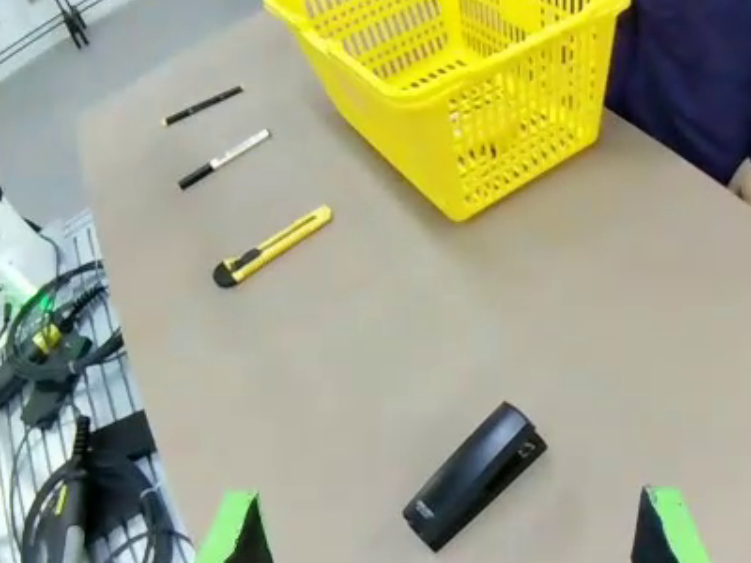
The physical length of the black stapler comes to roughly one hundred thirteen millimetres.
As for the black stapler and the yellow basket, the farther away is the yellow basket.
